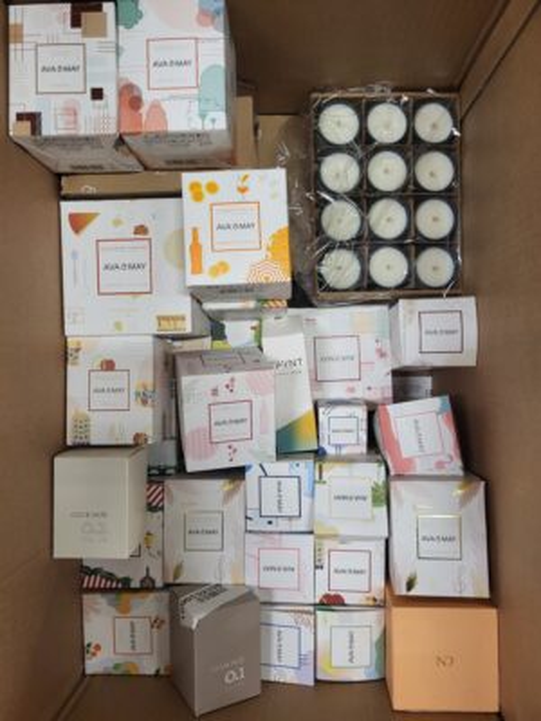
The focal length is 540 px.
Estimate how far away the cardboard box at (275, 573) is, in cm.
56.4
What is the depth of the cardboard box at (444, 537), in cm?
66.1
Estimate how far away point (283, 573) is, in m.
0.53
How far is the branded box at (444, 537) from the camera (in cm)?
66.1
